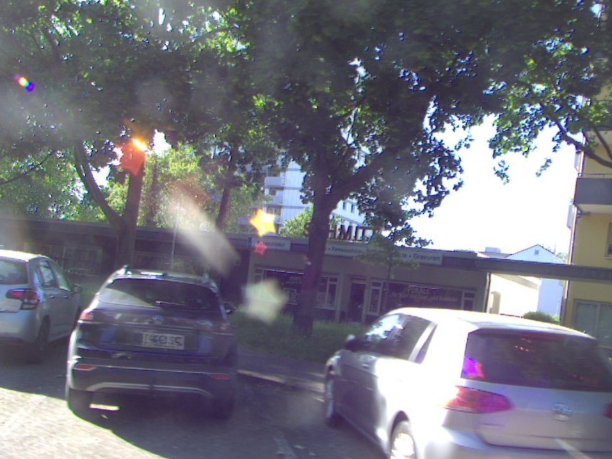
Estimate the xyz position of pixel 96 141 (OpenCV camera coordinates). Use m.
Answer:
(-4.34, -1.72, 13.70)

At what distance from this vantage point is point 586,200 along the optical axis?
80.7 ft

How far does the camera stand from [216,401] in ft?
21.7

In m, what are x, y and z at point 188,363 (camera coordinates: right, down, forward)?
(-1.14, 1.26, 6.14)

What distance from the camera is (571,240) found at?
87.1 feet

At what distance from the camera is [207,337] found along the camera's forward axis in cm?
627

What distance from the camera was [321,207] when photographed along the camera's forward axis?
15.1 metres

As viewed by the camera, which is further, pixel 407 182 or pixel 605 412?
pixel 407 182

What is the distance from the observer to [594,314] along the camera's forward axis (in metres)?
25.8

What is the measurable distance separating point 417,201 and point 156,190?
150 feet

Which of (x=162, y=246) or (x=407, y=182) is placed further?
(x=162, y=246)

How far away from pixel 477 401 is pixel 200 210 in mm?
63915

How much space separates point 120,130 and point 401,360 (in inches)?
401

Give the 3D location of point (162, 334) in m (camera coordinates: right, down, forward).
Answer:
(-1.39, 0.99, 6.14)

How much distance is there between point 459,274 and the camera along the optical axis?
27030 mm

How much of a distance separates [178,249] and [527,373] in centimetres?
3273

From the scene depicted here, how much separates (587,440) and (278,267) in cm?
2813

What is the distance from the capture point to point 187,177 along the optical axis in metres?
59.7

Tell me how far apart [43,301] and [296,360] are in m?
4.63

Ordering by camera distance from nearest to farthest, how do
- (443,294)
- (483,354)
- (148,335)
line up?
(483,354)
(148,335)
(443,294)

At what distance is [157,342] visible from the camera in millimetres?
6129

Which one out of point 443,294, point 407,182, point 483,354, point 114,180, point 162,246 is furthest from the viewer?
point 162,246

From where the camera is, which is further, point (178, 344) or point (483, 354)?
point (178, 344)
